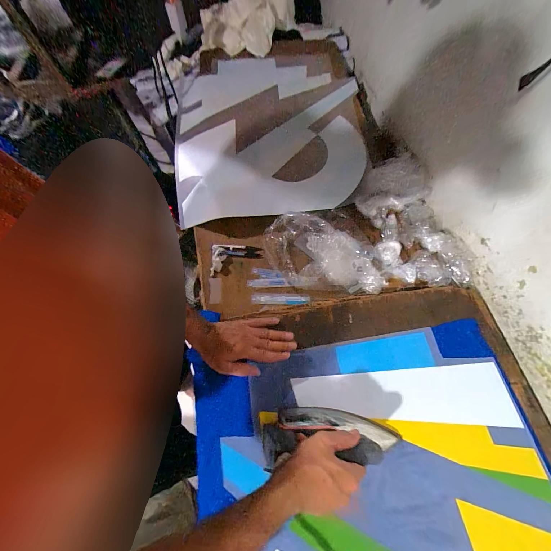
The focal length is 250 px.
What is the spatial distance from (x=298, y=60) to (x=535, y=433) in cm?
124.8

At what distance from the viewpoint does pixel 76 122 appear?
113.7cm

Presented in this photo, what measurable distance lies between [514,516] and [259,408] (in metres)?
0.431

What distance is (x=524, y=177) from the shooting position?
439mm

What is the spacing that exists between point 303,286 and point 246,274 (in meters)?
0.137

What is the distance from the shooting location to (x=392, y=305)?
0.540m

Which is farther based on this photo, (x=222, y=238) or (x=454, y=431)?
(x=222, y=238)

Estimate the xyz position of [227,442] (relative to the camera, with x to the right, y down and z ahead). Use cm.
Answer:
(-8.3, 28.9, 44.1)

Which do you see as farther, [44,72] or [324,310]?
[44,72]

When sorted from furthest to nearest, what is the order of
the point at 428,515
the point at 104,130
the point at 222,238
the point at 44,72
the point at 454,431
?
1. the point at 104,130
2. the point at 44,72
3. the point at 222,238
4. the point at 454,431
5. the point at 428,515

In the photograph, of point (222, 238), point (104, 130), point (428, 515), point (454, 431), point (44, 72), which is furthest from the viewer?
point (104, 130)

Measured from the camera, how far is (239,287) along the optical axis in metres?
0.596

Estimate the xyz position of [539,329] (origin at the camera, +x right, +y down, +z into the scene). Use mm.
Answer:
(468, 95, 450)

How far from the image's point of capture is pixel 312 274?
0.583 meters

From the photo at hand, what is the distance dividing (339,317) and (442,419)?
0.812ft

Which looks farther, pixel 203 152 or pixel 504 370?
pixel 203 152

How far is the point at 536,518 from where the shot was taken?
39.5 cm

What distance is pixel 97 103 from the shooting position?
1.179 metres

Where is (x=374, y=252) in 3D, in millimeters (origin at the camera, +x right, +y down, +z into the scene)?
(230, -53, 590)

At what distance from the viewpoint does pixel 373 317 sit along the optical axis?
532 millimetres

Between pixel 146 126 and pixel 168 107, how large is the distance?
846 mm

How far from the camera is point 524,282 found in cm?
45.8

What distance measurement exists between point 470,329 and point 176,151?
0.835 meters
